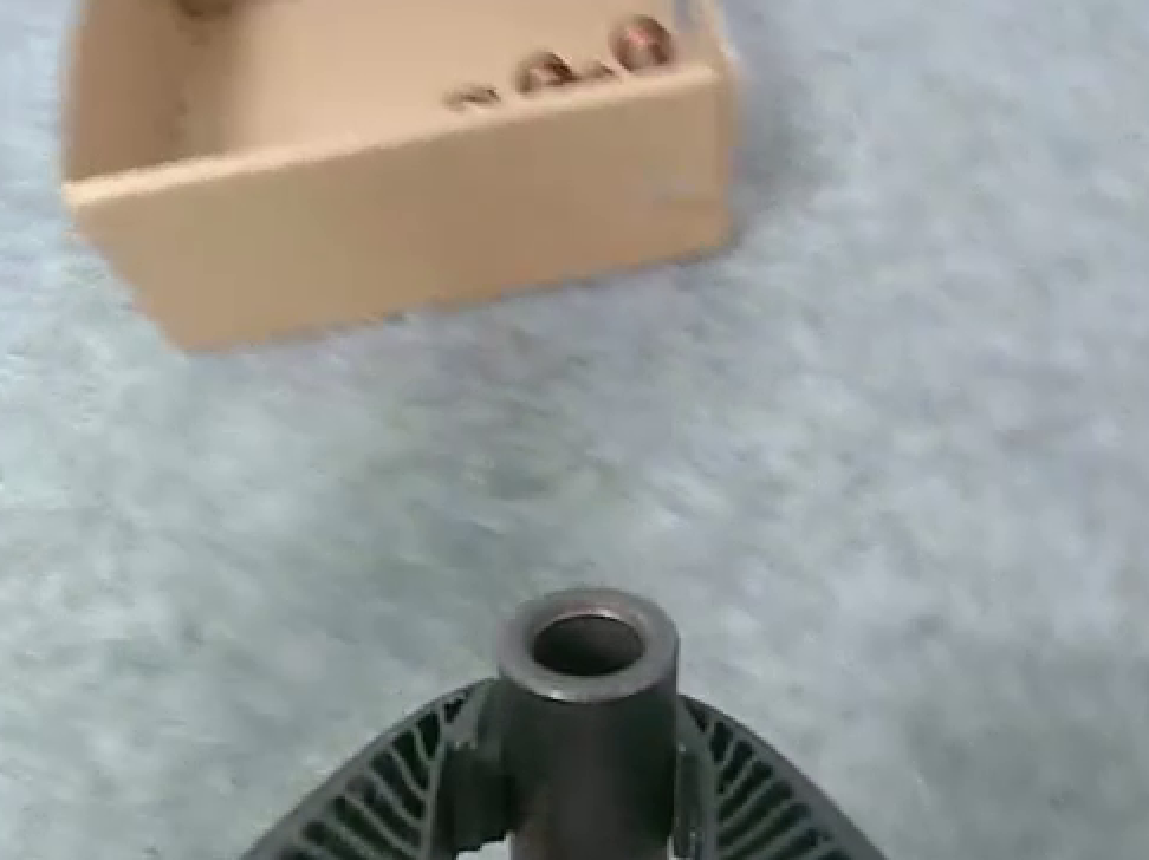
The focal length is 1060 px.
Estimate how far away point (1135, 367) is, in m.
0.32
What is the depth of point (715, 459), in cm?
31.6
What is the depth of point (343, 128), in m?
0.40
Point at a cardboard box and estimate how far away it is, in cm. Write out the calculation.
Position in the image: (280, 171)
Edges: (65, 161), (729, 161)
Span in the image = 729 - 65 = 664 px
Physical span ≈ 19.3 cm
Distance = focal length × physical span / span in the image = 1060 × 19.3 / 664 = 30.8 cm
